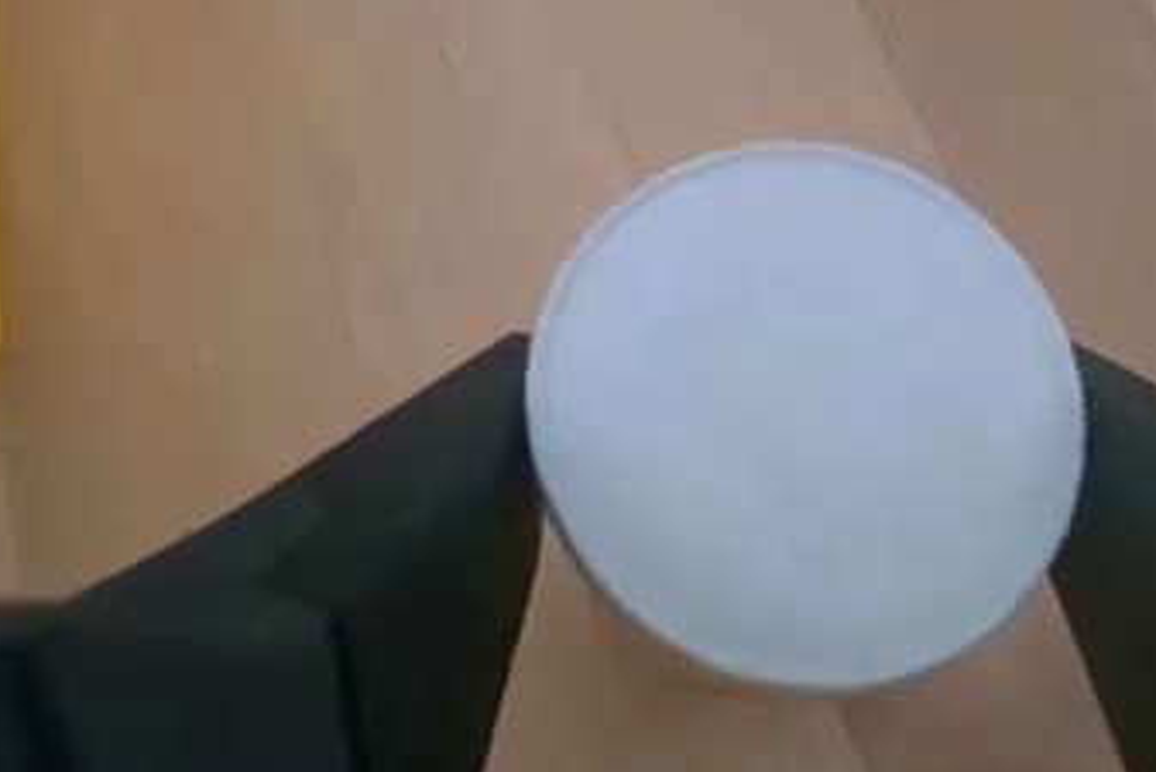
Q1. In normalised coordinates running from -1 at the left edge to +1 at the right edge, is the white cap at (x=804, y=389)'s horizontal coordinate positive or negative?
A1. positive

Q2. One statement says the white cap at (x=804, y=389) is right of the image centre; another says it is left. Which should be rejected, the second or the first?
A2. the second

